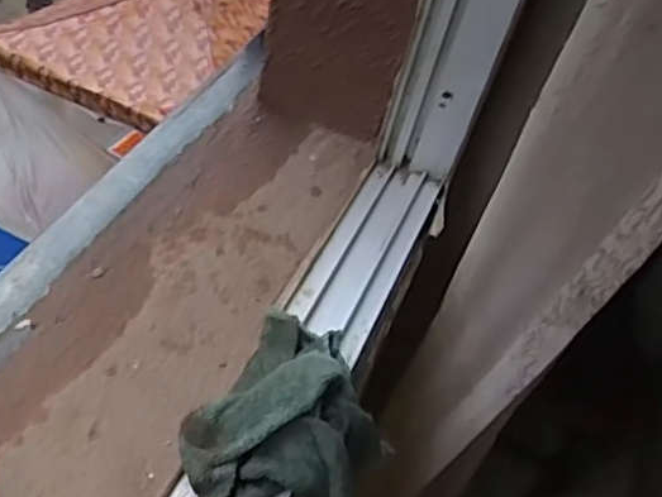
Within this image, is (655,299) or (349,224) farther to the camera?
(655,299)

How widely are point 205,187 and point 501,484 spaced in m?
0.981

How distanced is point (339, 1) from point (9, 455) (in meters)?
0.449

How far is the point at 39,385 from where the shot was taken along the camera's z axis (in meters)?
0.464

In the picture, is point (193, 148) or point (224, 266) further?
point (193, 148)

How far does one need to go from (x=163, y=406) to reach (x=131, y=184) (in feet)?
0.773

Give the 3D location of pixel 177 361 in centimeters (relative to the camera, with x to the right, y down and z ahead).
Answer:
(-11.0, 8.1, 50.2)

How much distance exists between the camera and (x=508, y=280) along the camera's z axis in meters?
0.649

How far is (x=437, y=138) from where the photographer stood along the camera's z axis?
2.150ft

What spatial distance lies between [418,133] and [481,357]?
228 mm

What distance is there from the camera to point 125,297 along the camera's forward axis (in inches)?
20.97

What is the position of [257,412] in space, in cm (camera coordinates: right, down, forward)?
(-4.5, 10.1, 43.1)

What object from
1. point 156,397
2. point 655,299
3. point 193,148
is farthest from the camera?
point 655,299

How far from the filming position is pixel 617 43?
485 millimetres

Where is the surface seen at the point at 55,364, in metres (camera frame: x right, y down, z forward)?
(-0.190, 0.080, 0.477)

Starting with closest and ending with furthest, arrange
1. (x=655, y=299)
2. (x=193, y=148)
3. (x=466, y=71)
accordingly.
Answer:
(x=466, y=71)
(x=193, y=148)
(x=655, y=299)

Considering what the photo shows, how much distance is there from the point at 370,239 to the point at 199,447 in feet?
0.833

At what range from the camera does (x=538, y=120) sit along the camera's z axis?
21.59 inches

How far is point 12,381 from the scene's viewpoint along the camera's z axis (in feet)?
1.513

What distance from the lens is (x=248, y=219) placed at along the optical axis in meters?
0.619

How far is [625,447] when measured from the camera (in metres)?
1.489

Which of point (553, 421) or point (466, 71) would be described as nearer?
point (466, 71)

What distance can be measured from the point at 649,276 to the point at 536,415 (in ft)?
1.071
